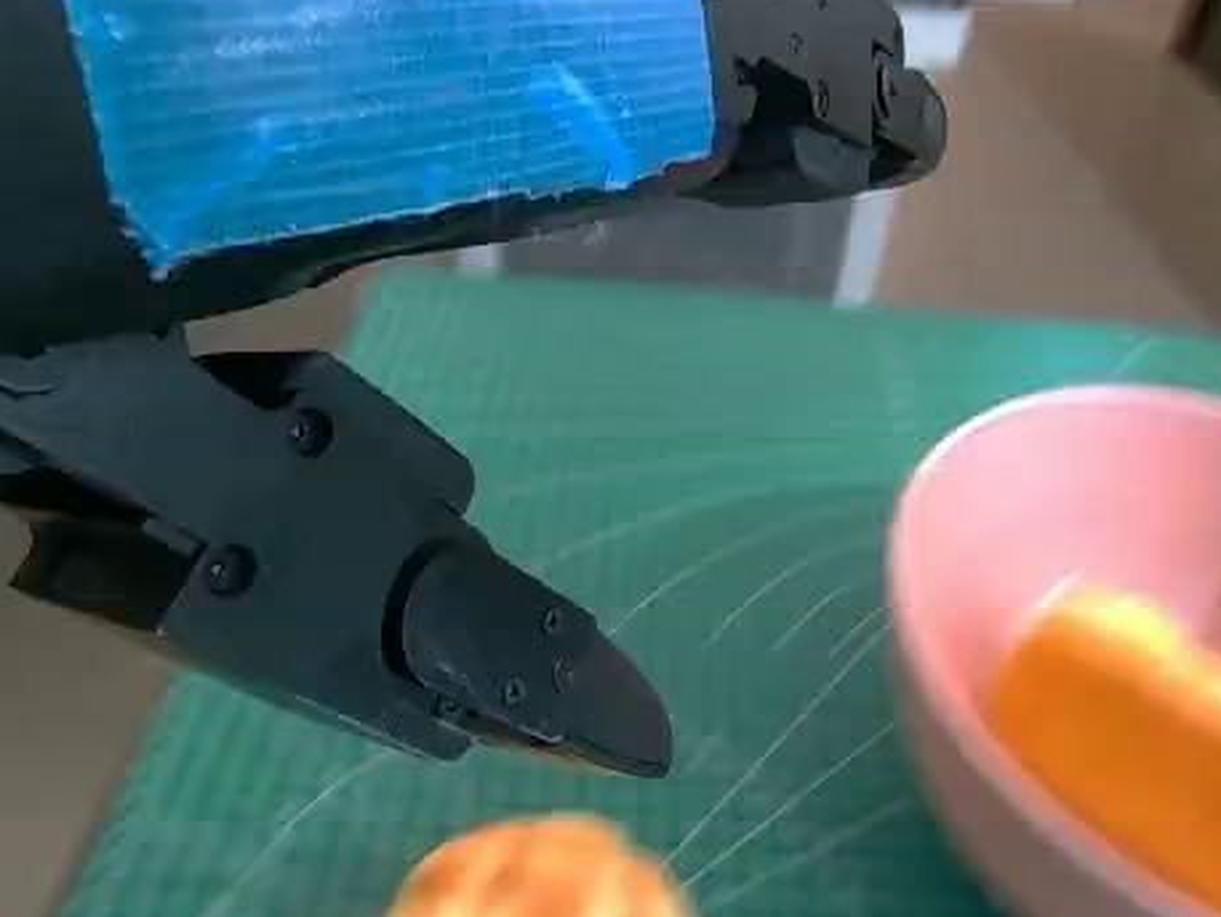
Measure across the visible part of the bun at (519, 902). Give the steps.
Actual span ≈ 6.9 cm
Edges: (390, 902), (686, 902)
Apparent span = 686 - 390 = 296 px
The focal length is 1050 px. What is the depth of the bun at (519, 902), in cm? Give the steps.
Depth = focal length * actual span / apparent span = 1050 * 6.9 / 296 = 24.5 cm
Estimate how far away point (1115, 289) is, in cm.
190.0
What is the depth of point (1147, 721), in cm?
27.8
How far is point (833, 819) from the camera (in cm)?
31.5
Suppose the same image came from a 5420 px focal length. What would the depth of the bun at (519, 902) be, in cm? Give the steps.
Depth = focal length * actual span / apparent span = 5420 * 6.9 / 296 = 126.3 cm
